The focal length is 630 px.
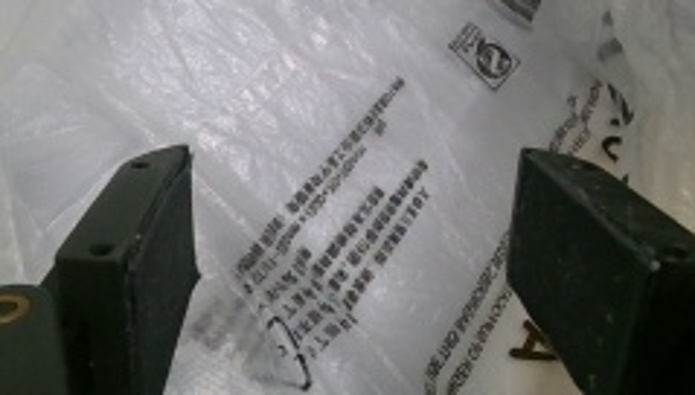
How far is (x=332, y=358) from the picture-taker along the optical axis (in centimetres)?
14.8

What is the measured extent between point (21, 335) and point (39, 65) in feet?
0.339

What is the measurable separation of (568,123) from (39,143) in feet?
0.541

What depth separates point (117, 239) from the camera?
7.5 cm

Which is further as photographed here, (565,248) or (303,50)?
(303,50)

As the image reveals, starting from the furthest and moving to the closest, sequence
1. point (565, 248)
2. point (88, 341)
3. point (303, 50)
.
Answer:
point (303, 50), point (565, 248), point (88, 341)

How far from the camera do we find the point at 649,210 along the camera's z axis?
8.8cm

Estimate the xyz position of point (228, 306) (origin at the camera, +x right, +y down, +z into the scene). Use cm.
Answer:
(-2.7, 2.5, 14.2)

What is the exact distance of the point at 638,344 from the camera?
7.9cm

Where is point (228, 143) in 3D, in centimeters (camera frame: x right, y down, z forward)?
(-3.1, -1.4, 16.0)

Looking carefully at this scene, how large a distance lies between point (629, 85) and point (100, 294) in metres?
0.208

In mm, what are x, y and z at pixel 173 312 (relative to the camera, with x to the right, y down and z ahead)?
(-26, 17, 93)

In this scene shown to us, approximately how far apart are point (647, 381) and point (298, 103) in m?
0.117

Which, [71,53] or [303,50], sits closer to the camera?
[71,53]

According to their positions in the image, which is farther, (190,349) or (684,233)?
(190,349)

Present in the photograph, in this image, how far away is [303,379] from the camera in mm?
143

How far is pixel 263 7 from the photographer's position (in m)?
0.182

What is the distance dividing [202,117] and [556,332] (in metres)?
0.101

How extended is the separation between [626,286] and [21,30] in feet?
0.464

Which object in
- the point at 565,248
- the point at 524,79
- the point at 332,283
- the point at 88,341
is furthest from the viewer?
the point at 524,79

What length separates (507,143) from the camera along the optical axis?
7.96 inches

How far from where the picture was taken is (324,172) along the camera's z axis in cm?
16.9

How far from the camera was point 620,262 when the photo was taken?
0.080m
